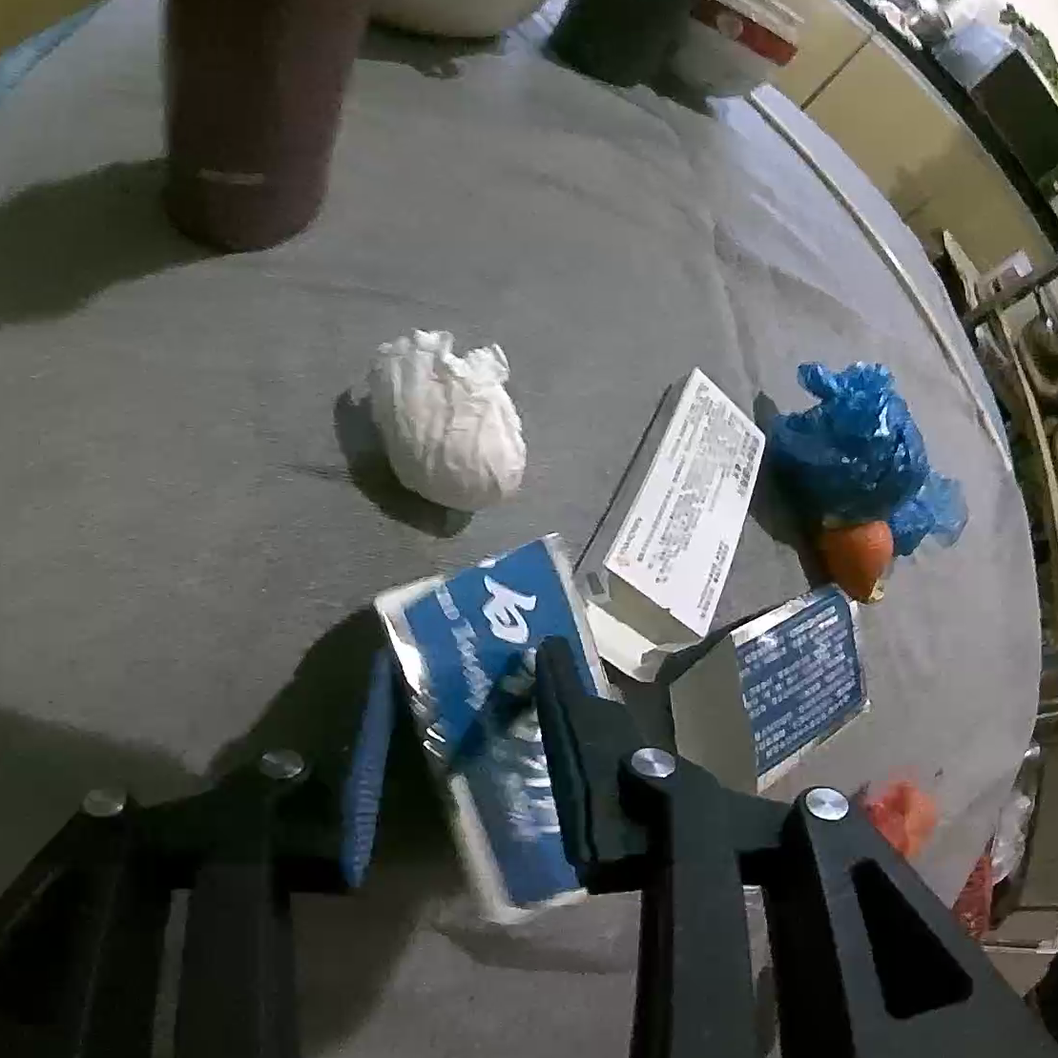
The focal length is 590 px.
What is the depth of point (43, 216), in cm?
16.4
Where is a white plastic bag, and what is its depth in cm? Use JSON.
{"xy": [447, 420], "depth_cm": 15.2}
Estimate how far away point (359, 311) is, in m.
0.20
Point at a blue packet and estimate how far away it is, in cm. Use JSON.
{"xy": [463, 634], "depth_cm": 12.9}
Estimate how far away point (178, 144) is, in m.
0.15
